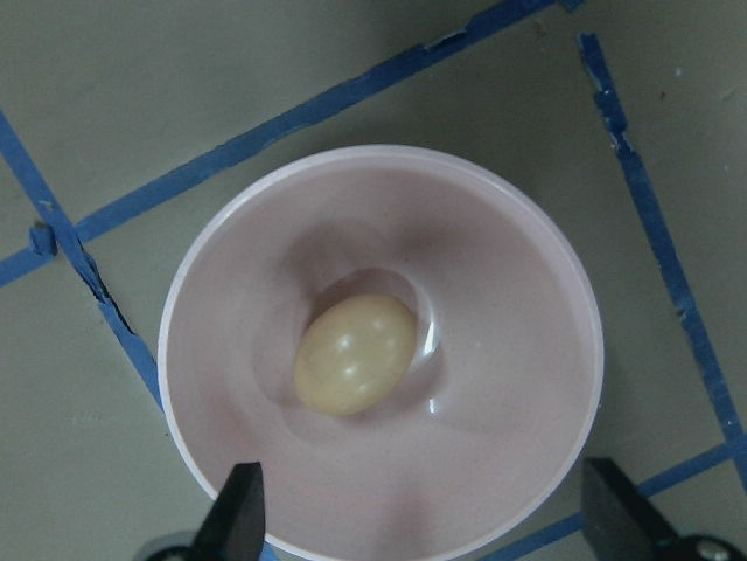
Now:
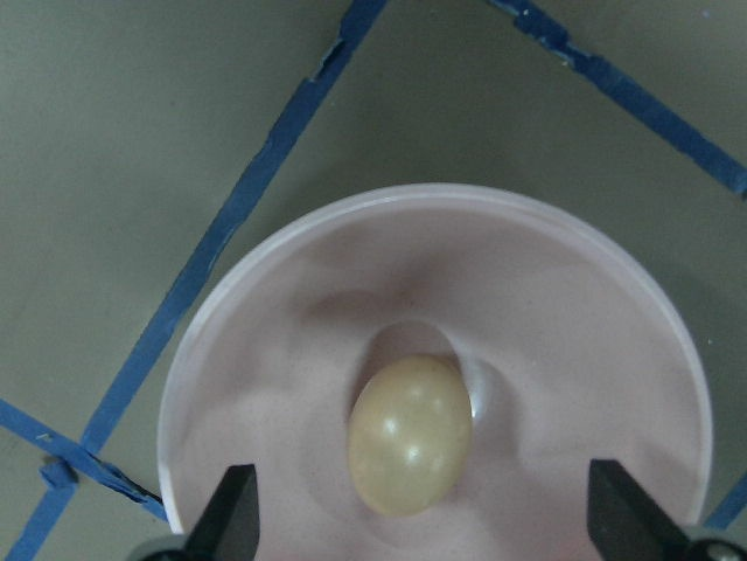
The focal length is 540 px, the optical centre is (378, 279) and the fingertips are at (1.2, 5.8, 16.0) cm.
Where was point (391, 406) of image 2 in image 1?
[352, 327]
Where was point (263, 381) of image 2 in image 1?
[263, 257]
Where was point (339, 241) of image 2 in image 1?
[387, 179]
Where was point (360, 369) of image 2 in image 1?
[339, 289]
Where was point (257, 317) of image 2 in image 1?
[292, 204]
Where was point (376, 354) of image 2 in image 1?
[358, 284]
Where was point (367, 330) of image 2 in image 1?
[360, 262]
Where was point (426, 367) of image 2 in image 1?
[398, 309]
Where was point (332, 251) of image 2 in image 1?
[376, 185]
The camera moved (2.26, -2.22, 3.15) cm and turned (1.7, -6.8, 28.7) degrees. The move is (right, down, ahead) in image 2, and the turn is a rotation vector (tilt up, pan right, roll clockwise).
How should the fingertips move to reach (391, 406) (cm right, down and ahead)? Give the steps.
Same point in image 1: (352, 327)
Lens distortion: small
Corrected for the turn = (352, 327) rotated by (-1.7, 6.8, -28.7) degrees = (444, 334)
Shift in y = 334 − 406 = -72 px
Pixels from centre = 334 − 279 = 55 px
Depth = (focal length × move down − pixels from centre × move ahead) ÷ shift = (540 × (-2.22) − 55 × 3.15) ÷ (-72) = (-1198.8 − 173.25) ÷ (-72) = -1372.05 ÷ (-72) = 19.1 cm
Right of the camera = (x − centre x) × depth ÷ focal length = (391 − 378) × 19.1 ÷ 540 = 0.5 cm
Down from the camera = (y − centre y) × depth ÷ focal length = (406 − 279) × 19.1 ÷ 540 = 4.5 cm
From the fingertips = (right, down, depth) − fingertips = (0.5, 4.5, 19.1) − (1.2, 5.8, 16.0) = (-0.7, -1.3, 3.1) cm
If I closed now, would that point be between the fingertips? no
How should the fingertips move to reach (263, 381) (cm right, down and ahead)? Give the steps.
Same point in image 1: (263, 257)
Lens distortion: small
Corrected for the turn = (263, 257) rotated by (-1.7, 6.8, -28.7) degrees = (333, 314)
Shift in x = 333 − 263 = 70 px
Pixels from centre = 333 − 378 = -45 px
Depth = (focal length × move right − pixels from centre × move ahead) ÷ shift = (540 × 2.26 − (-45) × 3.15) ÷ 70 = (1220.4 − (-141.75)) ÷ 70 = 1362.15 ÷ 70 = 19.5 cm
Right of the camera = (x − centre x) × depth ÷ focal length = (263 − 378) × 19.5 ÷ 540 = -4.2 cm
Down from the camera = (y − centre y) × depth ÷ focal length = (381 − 279) × 19.5 ÷ 540 = 3.7 cm
From the fingertips = (right, down, depth) − fingertips = (-4.2, 3.7, 19.5) − (1.2, 5.8, 16.0) = (-5.4, -2.1, 3.5) cm
If I closed now, would that point be between the fingertips? no
